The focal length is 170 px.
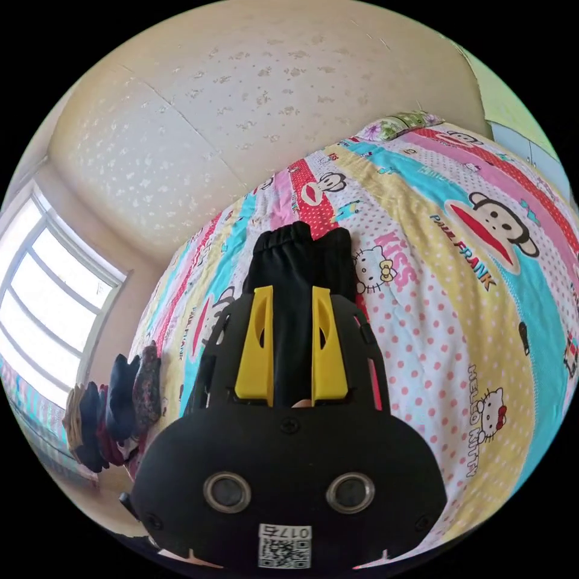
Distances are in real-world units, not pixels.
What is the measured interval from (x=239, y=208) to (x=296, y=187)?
458 mm

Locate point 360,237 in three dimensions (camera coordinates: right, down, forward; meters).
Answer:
(0.146, -0.116, 0.320)

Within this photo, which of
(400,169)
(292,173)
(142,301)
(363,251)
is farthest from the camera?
(142,301)

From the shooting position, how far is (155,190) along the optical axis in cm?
101.0

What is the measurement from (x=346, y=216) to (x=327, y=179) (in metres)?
0.318

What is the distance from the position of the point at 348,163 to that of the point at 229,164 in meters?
0.861

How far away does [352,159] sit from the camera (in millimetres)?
583

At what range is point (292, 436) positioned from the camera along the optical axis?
4.1cm

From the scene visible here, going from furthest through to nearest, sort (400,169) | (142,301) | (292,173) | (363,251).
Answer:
(142,301) → (292,173) → (400,169) → (363,251)

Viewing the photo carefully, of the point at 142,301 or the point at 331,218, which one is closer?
the point at 331,218

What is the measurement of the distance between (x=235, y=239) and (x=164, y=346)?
1.757 ft

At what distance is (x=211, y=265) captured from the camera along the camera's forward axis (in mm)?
683

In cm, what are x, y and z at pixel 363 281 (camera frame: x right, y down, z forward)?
(12.4, -2.1, 26.5)

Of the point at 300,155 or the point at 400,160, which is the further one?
the point at 300,155

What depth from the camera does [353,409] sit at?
48 mm

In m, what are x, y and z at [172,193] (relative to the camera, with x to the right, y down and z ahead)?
(-0.985, -0.841, 1.067)

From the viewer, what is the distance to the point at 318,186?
0.582m

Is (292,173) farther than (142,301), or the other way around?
(142,301)

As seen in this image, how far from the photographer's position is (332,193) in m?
0.487

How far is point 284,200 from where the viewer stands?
0.684 metres

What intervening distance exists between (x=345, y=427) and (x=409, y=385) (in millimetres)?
180

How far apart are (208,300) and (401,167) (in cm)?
77.9

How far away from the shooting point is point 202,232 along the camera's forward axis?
48.10 inches
